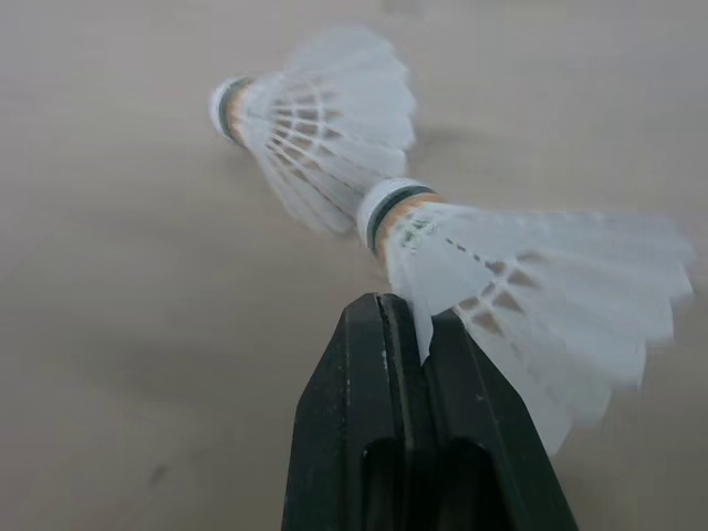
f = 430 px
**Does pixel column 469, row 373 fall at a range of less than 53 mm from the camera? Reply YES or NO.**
NO

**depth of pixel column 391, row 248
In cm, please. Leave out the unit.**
11.3

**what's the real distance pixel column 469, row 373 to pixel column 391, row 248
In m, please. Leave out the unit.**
0.052

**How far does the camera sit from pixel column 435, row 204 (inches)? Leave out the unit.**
4.8

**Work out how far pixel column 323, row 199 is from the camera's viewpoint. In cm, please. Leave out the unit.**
14.5

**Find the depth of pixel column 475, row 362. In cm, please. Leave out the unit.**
6.9

